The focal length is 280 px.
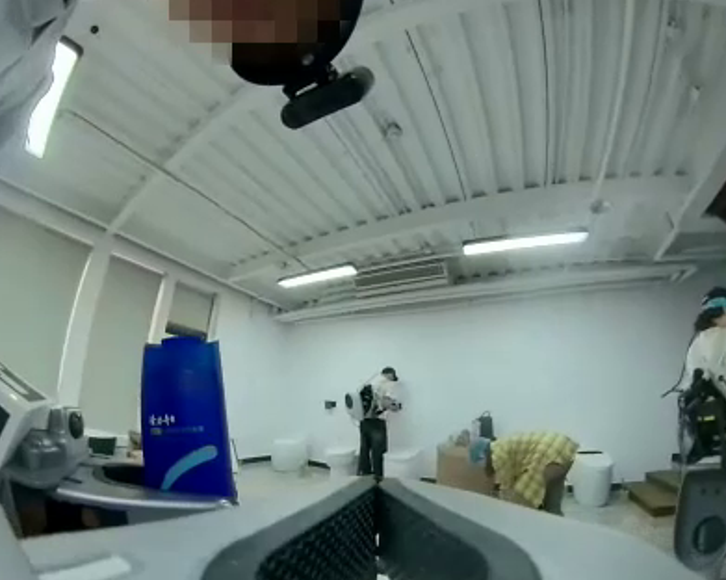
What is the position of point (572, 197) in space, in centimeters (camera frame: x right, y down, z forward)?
(169.0, -82.1, 198.3)

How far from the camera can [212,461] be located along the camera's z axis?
0.152 metres

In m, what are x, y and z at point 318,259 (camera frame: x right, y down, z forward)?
(-0.580, -0.405, 3.708)

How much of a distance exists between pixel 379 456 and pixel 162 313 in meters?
3.323

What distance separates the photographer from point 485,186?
7.486 ft

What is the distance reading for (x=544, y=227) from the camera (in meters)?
2.651

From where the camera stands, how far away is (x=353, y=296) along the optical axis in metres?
4.285

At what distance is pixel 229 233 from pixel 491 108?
2.853 meters

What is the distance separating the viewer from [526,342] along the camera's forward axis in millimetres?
3102

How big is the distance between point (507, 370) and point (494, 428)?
726 millimetres

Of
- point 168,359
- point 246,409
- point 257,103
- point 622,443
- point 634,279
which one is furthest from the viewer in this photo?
point 246,409

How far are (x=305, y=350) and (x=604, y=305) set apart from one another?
4469mm

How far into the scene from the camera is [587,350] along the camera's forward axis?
2710 millimetres

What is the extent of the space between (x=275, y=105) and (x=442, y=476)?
3392 millimetres

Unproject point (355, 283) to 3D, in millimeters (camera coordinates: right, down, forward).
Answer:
(-100, -89, 3752)

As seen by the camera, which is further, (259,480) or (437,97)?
(259,480)

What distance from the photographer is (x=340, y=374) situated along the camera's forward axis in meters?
4.188

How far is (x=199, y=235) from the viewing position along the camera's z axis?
3.206m

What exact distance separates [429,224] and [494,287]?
1.272 meters

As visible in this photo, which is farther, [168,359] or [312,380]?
[312,380]

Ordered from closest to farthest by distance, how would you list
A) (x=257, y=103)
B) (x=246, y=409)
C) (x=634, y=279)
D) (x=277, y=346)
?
(x=257, y=103)
(x=634, y=279)
(x=246, y=409)
(x=277, y=346)

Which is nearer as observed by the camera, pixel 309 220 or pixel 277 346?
pixel 309 220

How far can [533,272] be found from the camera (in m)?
3.423
